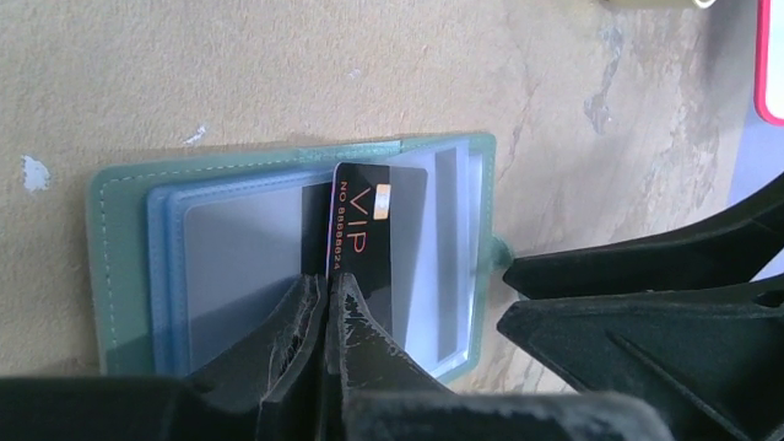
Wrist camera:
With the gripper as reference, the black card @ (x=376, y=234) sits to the right.
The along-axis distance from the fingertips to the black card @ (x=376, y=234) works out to 24 mm.
